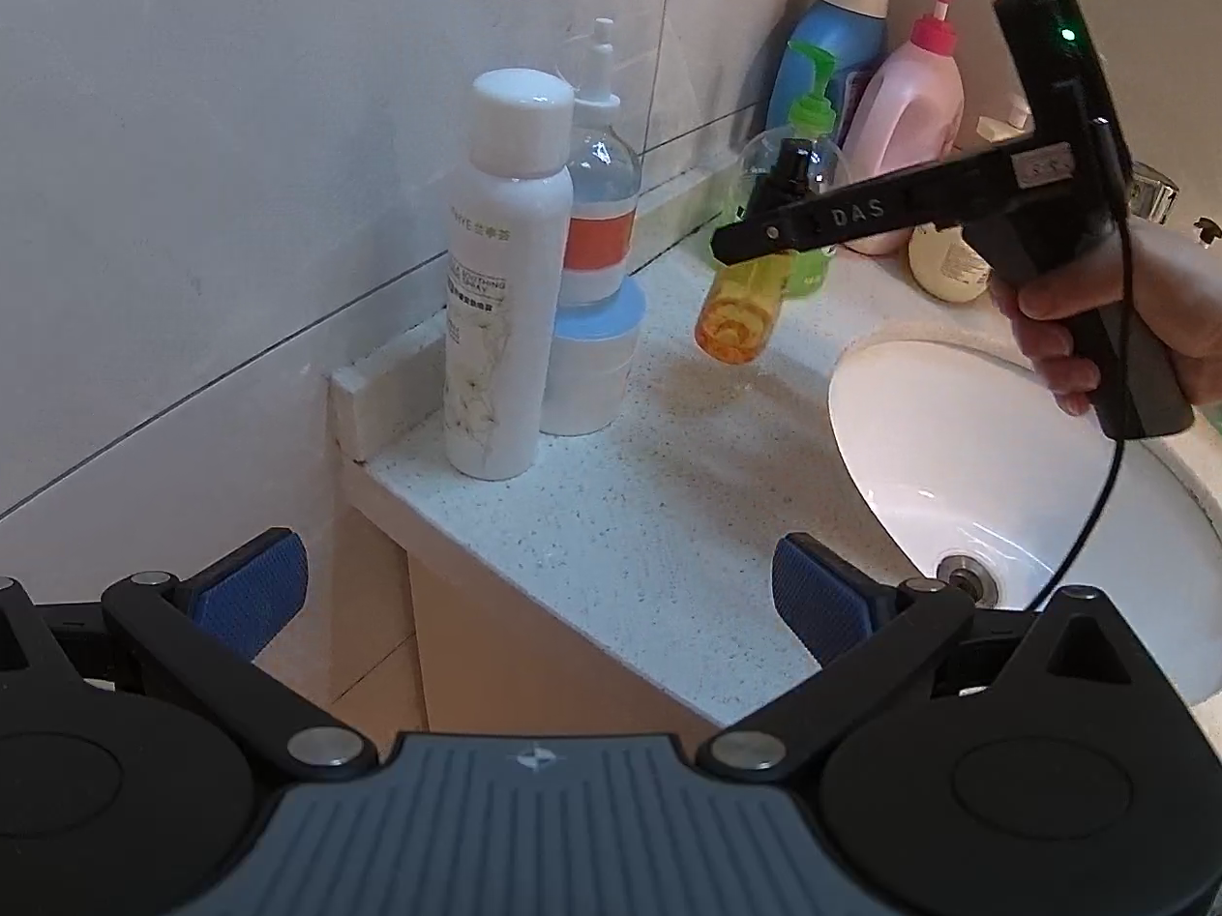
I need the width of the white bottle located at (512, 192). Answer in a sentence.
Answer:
The width across the white bottle located at (512, 192) works out to 41 millimetres.
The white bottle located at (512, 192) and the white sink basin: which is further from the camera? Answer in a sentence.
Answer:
As for the white bottle located at (512, 192) and the white sink basin, the farther away is the white sink basin.
